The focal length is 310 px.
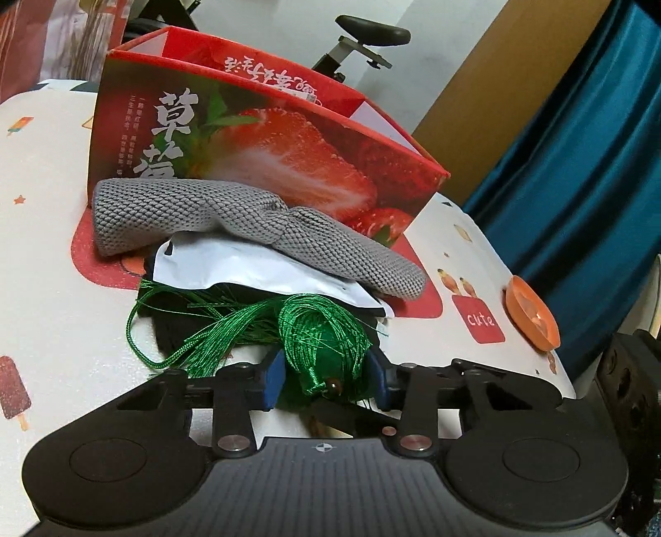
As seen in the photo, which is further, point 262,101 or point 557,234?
point 557,234

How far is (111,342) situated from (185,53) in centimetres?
35.0

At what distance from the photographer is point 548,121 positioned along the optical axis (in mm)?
736

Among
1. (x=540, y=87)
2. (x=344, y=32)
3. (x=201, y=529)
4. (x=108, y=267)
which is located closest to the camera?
(x=201, y=529)

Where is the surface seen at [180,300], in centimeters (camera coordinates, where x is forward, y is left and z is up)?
(16.9, 8.5, -1.2)

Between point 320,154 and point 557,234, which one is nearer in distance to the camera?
point 320,154

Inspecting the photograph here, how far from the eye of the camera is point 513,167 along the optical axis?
34.41 inches

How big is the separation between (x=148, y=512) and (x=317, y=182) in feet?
0.784

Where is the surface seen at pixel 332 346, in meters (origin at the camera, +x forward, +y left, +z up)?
(0.155, -0.004, -0.034)

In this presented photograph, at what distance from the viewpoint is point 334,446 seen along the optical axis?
60 mm

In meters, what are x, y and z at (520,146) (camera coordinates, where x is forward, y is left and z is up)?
(0.828, -0.665, 0.451)

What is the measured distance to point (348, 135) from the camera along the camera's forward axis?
215 millimetres

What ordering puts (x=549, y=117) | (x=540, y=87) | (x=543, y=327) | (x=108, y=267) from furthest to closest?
(x=549, y=117) → (x=540, y=87) → (x=543, y=327) → (x=108, y=267)

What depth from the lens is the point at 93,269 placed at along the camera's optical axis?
167 mm

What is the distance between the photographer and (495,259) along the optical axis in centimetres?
61.2

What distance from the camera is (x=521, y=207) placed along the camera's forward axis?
2.689 ft

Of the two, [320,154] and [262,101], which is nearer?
[262,101]

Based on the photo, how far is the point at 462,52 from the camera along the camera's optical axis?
648 millimetres

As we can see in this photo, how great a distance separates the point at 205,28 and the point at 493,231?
49.92 inches

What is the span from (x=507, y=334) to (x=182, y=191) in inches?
17.59

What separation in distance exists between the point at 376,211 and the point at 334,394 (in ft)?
0.631

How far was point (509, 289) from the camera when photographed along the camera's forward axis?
1.510 ft

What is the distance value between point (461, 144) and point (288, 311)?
86.9 centimetres
